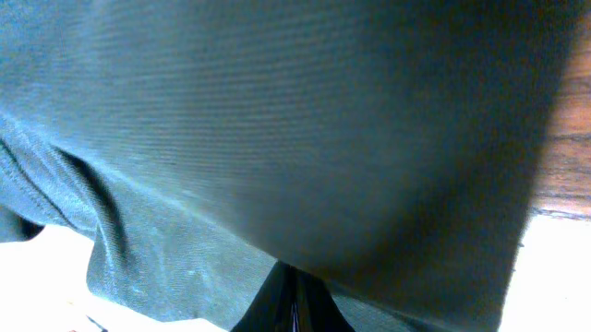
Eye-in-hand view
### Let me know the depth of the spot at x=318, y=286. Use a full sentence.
The distance between the lens and the spot at x=318, y=286 is 7.2 centimeters.

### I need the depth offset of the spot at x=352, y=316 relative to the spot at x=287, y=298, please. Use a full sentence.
The offset in depth of the spot at x=352, y=316 relative to the spot at x=287, y=298 is 3.1 centimeters.

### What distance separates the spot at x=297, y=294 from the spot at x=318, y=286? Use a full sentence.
distance from the spot at x=297, y=294 to the spot at x=318, y=286 is roughly 0.5 centimeters

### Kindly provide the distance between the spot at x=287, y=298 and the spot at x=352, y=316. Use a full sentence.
The distance of the spot at x=287, y=298 from the spot at x=352, y=316 is about 4.3 centimeters.

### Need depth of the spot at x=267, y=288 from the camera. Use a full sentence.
The picture puts the spot at x=267, y=288 at a depth of 7.1 centimeters.

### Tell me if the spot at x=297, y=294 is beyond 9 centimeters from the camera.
nope

